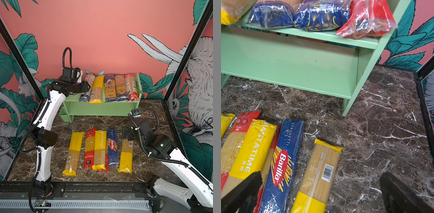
Input: How far forward of the tool tip is the red pack seen at (x=277, y=132), along the tool axis? Measure in inches.
Output: 9.8
Input: The red pack seen at (x=277, y=132) sideways from the fingers: how far? Measure in inches. Count right as positive.
Output: -5.2
